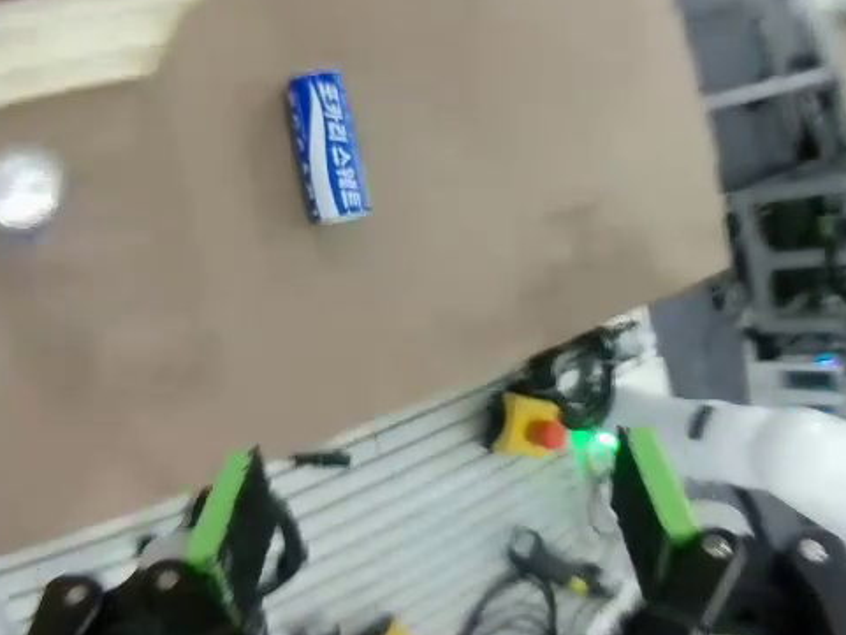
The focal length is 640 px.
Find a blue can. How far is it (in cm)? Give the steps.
Location: (322, 124)
Opposite edges: (310, 72), (342, 220)
Apparent span = √((342 - 310)² + (220 - 72)²) = 151 px
Physical span ≈ 13.4 cm
Depth = focal length × physical span / apparent span = 640 × 13.4 / 151 = 56.8 cm
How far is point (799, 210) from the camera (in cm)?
247.0
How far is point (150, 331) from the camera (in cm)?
49.6
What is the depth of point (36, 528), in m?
0.432
